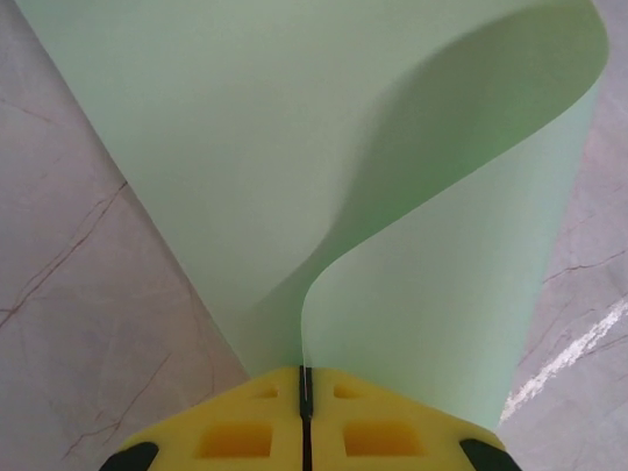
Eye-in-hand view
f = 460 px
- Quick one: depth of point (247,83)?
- Depth: 3.3 inches.
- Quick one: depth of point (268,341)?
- Depth: 3.7 inches.
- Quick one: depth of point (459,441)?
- Depth: 2.5 inches.
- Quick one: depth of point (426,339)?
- Depth: 4.0 inches.
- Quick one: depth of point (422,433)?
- Depth: 2.6 inches.
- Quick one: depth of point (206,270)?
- Depth: 3.5 inches.
